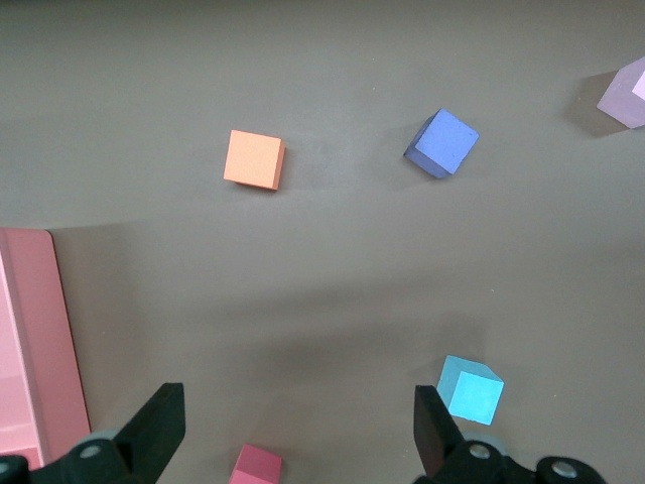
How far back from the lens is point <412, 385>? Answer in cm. 55.9
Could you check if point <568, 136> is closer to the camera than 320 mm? no
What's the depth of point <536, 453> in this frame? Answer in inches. 22.6
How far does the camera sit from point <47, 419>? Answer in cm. 46.1
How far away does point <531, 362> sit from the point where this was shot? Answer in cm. 56.1
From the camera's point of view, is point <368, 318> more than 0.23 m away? yes
